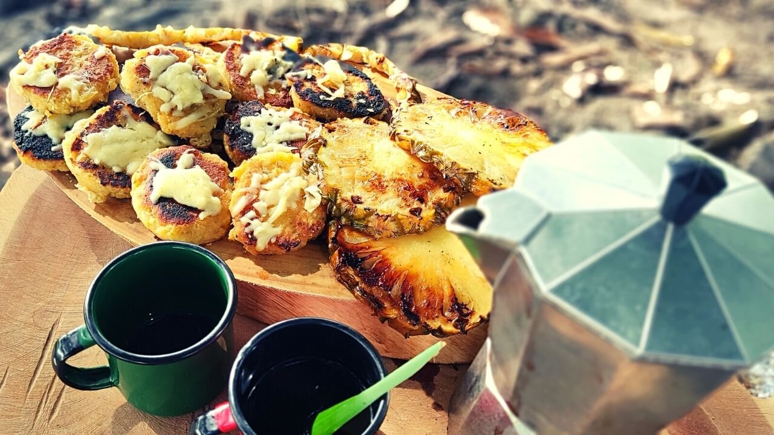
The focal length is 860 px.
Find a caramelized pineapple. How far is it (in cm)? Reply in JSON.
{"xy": [412, 280], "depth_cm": 48.5}
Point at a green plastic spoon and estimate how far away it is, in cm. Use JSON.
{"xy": [370, 394], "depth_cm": 40.3}
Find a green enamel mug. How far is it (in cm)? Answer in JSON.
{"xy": [156, 328], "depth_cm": 48.0}
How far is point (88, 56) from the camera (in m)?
0.574
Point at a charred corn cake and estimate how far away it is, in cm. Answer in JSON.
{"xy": [177, 90], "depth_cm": 53.5}
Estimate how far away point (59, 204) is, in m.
0.590
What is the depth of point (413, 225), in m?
0.491
